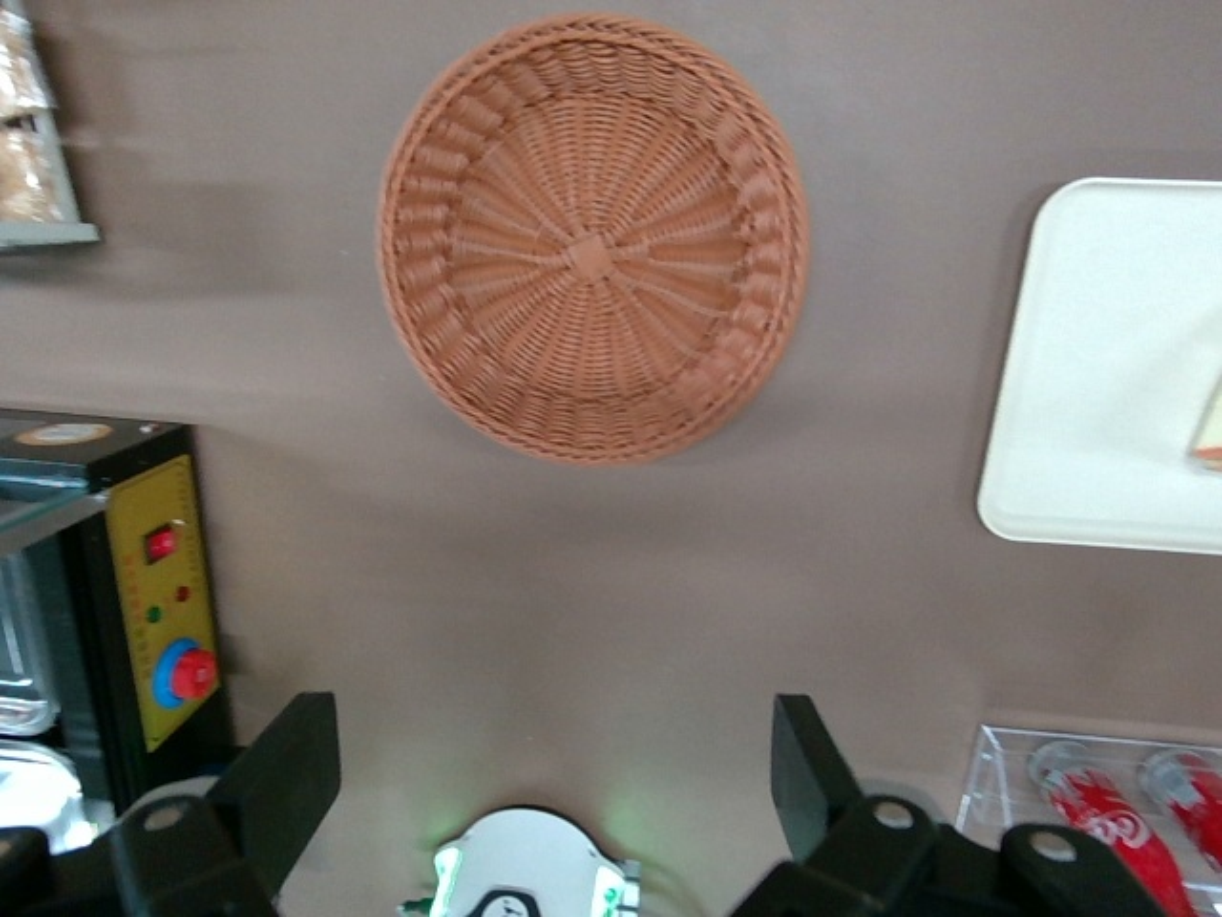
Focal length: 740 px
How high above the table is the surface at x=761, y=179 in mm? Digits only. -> 31
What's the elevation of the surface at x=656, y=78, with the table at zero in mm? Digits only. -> 28
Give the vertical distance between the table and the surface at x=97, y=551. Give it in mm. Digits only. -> 126
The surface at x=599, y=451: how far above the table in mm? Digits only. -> 50
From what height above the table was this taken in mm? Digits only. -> 567
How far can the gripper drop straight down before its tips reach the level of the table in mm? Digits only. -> 430
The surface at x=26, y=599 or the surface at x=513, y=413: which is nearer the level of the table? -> surface at x=513, y=413
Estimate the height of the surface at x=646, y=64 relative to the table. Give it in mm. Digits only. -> 36
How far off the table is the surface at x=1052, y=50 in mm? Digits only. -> 0
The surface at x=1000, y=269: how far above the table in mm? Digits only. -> 0
